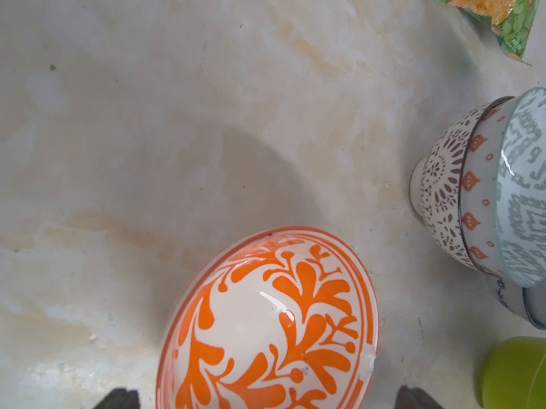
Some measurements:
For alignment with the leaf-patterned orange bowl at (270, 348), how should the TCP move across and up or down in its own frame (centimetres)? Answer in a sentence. It's 0.9 cm right and 6.5 cm down.
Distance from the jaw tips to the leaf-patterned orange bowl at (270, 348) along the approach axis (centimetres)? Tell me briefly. 7.2 cm or so.
